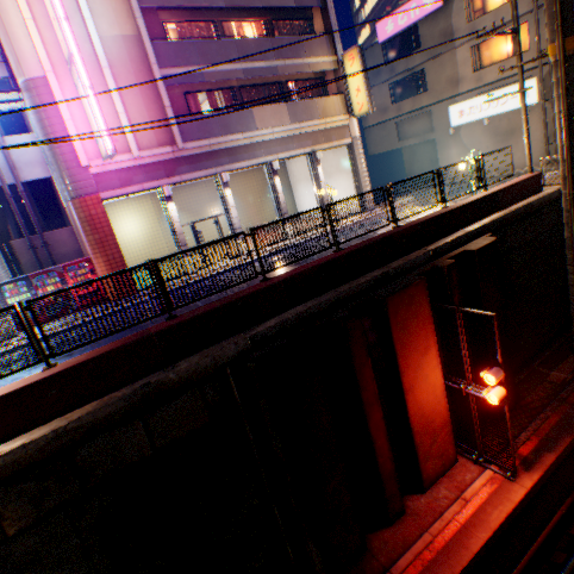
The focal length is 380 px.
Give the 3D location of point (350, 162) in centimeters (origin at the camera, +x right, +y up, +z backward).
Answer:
(396, 764, -2291)

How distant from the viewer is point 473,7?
23654 mm

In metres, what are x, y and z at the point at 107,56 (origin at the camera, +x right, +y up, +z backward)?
(-7.26, 9.43, -15.77)

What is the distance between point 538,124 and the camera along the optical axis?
2241 cm

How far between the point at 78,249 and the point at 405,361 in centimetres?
1794

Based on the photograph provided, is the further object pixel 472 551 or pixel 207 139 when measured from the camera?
pixel 207 139

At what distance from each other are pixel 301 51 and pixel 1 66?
14.2 meters

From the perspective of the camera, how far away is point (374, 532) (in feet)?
33.0

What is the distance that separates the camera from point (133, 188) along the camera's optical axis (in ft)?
55.2

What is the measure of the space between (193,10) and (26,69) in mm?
8205

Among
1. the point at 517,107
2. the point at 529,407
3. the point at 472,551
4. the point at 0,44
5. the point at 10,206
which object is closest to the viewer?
the point at 472,551

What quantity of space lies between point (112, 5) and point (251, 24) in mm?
8488

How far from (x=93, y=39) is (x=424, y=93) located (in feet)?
74.9

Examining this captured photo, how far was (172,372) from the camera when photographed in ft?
24.6

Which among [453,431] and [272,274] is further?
[272,274]

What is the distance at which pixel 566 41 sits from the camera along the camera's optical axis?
1106cm

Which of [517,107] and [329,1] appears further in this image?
[517,107]

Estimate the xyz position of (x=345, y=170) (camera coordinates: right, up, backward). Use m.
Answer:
(3.78, 7.34, -23.61)

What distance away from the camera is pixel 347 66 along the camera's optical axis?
20.5 metres

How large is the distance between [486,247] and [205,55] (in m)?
15.0

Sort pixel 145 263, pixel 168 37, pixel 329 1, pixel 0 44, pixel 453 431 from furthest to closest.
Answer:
pixel 329 1
pixel 168 37
pixel 0 44
pixel 453 431
pixel 145 263

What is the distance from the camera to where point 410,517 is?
400 inches

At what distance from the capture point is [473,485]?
1044cm
